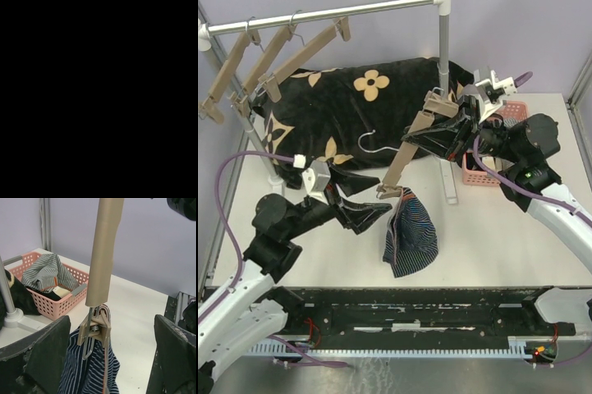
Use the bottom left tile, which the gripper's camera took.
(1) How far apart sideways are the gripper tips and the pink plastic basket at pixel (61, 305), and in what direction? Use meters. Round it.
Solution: Roughly 0.15 m to the left for the pink plastic basket at pixel (61, 305).
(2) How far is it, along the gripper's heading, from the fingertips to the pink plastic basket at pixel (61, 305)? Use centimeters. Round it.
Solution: Looks like 23 cm.
